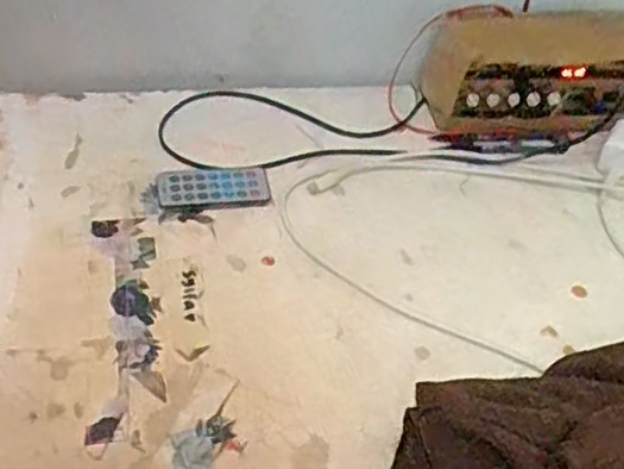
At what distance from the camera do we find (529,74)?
64.3cm

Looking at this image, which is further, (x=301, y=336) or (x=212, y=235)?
(x=212, y=235)

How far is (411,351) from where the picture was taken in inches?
19.12

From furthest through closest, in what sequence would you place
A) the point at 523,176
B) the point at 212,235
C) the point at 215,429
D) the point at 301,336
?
1. the point at 523,176
2. the point at 212,235
3. the point at 301,336
4. the point at 215,429

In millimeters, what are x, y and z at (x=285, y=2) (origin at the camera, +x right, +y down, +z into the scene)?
(-23, -194, 636)

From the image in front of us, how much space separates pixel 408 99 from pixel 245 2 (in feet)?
0.542

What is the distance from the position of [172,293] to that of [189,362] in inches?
2.28

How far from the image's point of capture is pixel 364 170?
23.84 inches

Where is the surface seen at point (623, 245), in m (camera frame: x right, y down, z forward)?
(0.231, 0.009, 0.579)

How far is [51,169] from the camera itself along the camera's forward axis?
1.889 feet

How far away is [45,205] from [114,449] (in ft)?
0.727

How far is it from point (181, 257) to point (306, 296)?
9.3cm

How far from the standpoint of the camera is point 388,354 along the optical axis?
48.4 cm

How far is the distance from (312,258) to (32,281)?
196 mm

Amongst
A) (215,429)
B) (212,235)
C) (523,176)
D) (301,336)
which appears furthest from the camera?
(523,176)

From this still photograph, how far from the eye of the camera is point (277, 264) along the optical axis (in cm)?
53.0

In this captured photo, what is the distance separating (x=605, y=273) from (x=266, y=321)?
0.250 metres

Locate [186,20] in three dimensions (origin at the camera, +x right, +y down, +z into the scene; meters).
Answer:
(-0.101, -0.170, 0.598)

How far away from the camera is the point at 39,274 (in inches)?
20.05

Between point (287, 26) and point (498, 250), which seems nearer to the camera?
point (498, 250)

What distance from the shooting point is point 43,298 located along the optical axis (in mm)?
493

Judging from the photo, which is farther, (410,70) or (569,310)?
(410,70)

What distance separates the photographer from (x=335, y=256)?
1.769ft
